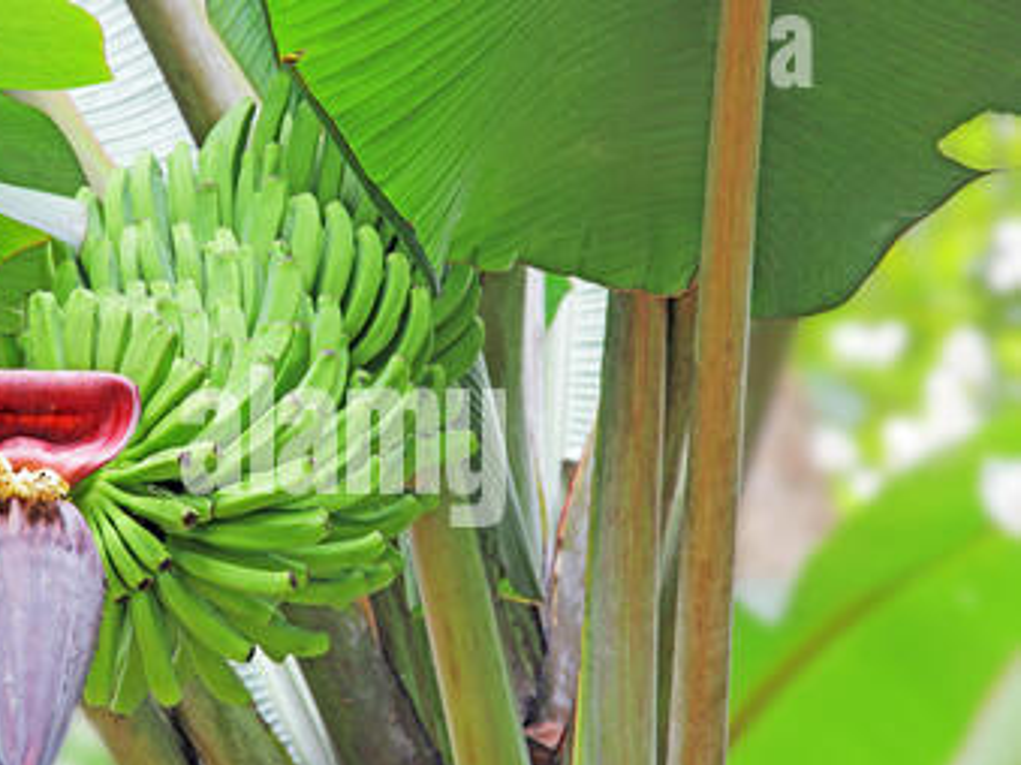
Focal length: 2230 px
[request] Where along the depth axis is the red flower bract at <13, 417>, counting from the camera?
[reply] 4.8 feet
[request] Can you tell how far the purple banana blossom at <13, 546> is from the camera?
[reply] 4.6 feet
[request] point <633, 525> or point <52, 630> nearer to camera
[reply] point <52, 630>
